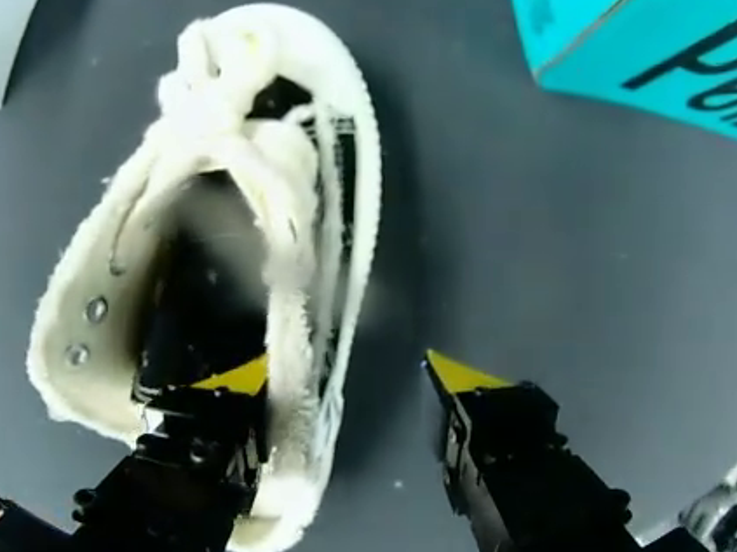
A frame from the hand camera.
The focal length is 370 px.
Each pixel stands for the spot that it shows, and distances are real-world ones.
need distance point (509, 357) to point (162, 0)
29.5 centimeters.
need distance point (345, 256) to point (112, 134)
15.7 centimeters.
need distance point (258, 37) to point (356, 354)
14.4 centimeters.
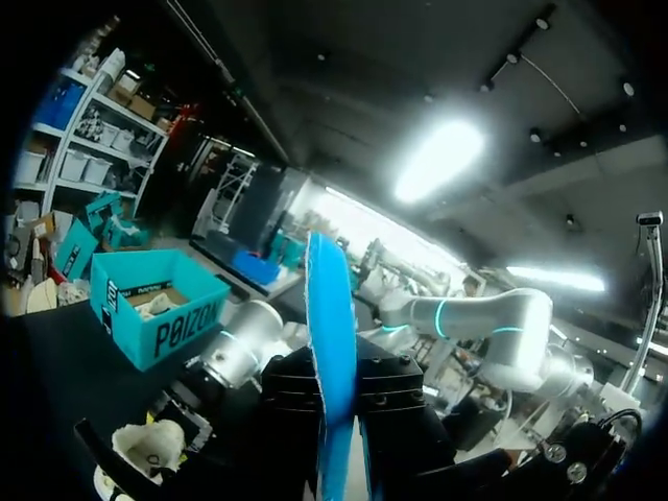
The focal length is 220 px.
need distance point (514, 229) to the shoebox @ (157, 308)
371.3 centimeters.
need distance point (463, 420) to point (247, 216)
270.0 centimeters.
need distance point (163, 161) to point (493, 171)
446.5 centimeters.
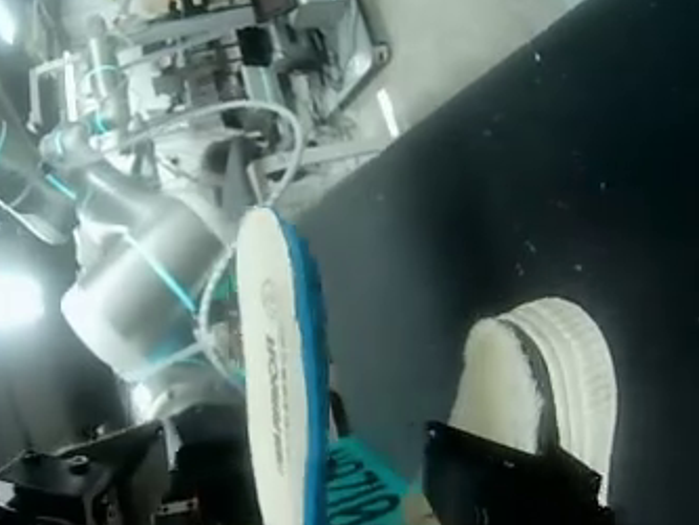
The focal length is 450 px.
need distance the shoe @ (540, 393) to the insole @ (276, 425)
11.7 centimeters.
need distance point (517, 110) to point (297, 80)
270.4 centimeters.
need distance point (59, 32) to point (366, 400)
468.4 centimeters.
